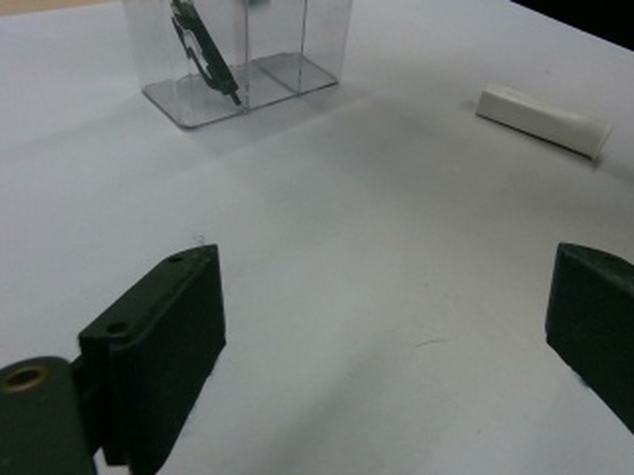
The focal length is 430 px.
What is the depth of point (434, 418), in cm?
15.6
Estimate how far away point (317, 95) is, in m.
0.304
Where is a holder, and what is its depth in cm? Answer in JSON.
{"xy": [230, 70], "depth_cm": 24.5}
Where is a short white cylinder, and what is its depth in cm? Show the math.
Pixel: (541, 117)
Edges: (481, 99), (604, 142)
Size in the image = √((604 - 481)² + (142 - 99)²) = 130 px
Real size ≈ 8.7 cm
Depth = focal length × real size / size in the image = 430 × 8.7 / 130 = 28.8 cm
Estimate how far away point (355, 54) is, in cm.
36.2
